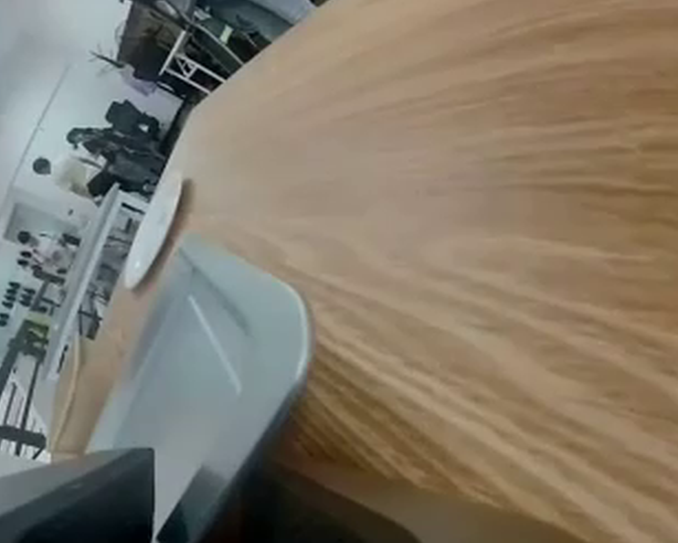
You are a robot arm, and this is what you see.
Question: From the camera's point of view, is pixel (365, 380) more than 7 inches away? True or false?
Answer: false

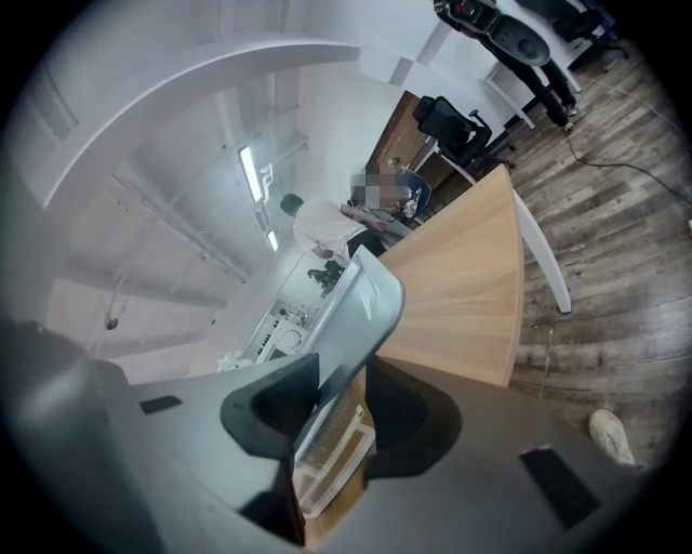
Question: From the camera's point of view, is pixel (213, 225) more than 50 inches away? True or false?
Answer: true

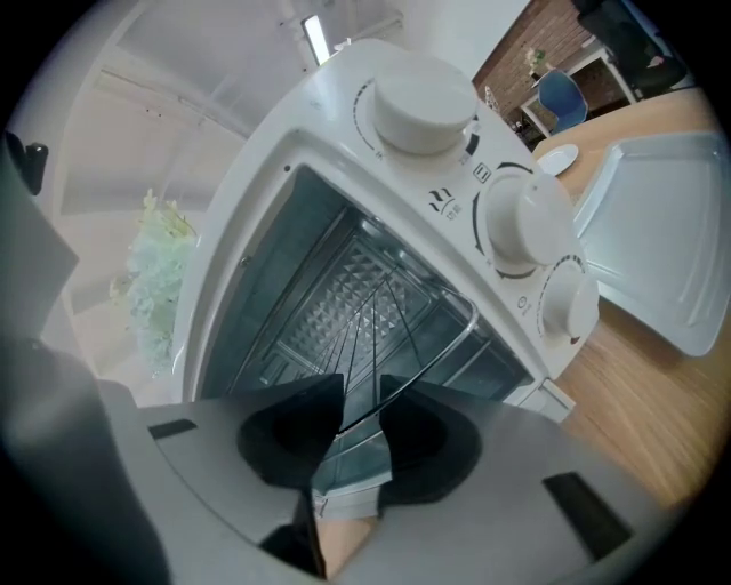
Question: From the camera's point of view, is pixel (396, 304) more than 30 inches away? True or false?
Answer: false

